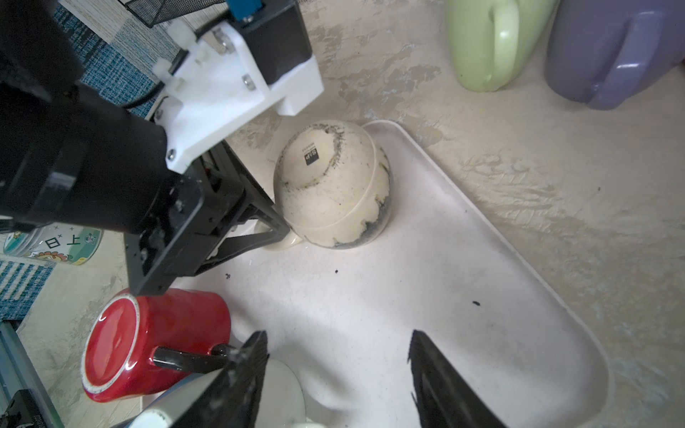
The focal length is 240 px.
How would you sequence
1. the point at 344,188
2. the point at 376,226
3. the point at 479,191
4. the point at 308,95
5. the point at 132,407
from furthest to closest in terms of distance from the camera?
the point at 132,407 → the point at 479,191 → the point at 376,226 → the point at 344,188 → the point at 308,95

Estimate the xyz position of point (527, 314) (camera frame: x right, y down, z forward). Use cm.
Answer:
(13.0, 6.7, 16.6)

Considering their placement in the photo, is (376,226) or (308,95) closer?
(308,95)

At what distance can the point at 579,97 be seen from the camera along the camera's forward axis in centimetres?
19.9

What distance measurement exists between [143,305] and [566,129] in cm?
37.8

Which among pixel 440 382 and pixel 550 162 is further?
pixel 550 162

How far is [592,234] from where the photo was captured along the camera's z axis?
17.0 centimetres

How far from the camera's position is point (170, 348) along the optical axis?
0.658 feet

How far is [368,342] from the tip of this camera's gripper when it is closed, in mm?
121

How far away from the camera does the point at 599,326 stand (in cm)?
15.3

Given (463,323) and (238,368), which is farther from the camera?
(463,323)

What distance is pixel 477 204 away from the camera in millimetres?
207

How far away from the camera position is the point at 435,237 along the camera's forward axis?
208mm

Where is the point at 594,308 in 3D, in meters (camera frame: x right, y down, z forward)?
(0.167, 0.060, 0.157)

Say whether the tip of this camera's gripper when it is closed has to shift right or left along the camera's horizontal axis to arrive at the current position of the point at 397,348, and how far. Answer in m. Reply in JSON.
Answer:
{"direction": "right", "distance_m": 0.047}

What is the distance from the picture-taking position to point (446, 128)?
9.61 inches

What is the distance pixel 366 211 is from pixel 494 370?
13.3 centimetres

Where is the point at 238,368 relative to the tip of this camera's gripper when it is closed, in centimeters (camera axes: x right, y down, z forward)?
(-2.9, -0.6, -2.2)

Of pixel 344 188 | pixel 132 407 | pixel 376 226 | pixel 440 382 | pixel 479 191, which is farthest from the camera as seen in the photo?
pixel 132 407

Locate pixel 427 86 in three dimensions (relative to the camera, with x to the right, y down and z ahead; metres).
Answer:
(0.100, -0.131, 0.272)

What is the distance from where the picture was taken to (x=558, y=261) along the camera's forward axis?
17.2cm

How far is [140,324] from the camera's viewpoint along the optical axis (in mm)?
191

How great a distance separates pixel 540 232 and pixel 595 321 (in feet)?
0.196

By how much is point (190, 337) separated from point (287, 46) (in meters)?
0.235

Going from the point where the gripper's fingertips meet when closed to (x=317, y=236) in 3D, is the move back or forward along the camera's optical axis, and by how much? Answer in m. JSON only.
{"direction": "forward", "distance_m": 0.082}

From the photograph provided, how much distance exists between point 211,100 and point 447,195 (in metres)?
0.191

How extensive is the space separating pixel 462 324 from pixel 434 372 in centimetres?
12.9
